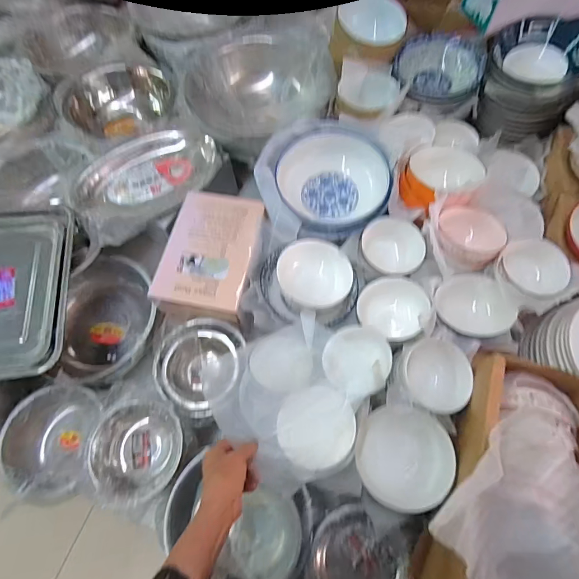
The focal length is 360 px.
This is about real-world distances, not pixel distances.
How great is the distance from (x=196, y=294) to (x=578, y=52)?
940 mm

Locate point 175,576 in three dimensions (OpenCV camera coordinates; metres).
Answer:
(-0.115, 0.289, 0.361)

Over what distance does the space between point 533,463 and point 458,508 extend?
12.3 cm

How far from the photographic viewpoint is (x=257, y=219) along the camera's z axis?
727mm

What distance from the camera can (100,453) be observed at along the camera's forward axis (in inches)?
23.07

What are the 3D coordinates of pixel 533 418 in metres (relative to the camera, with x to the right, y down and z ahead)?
(0.308, 0.163, 0.453)

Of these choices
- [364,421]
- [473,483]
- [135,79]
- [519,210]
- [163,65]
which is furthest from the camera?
[163,65]

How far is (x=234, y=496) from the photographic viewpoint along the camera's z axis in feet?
1.452

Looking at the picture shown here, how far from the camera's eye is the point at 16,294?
680 millimetres

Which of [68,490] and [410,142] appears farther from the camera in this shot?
[410,142]

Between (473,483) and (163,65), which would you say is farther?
(163,65)

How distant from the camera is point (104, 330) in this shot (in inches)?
31.68

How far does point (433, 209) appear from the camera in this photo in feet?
2.125

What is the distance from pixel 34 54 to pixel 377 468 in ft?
4.468

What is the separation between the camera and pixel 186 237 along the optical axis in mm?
716

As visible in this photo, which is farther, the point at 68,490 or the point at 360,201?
the point at 360,201

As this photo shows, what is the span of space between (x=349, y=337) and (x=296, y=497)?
26.3 cm

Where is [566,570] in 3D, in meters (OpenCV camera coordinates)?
(0.307, 0.312, 0.397)

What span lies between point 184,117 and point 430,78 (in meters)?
0.614

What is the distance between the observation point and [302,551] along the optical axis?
0.528 m

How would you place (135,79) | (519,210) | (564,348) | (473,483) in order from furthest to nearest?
(135,79)
(519,210)
(564,348)
(473,483)

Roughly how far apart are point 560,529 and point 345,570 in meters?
0.302

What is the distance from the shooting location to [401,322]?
66.6 centimetres
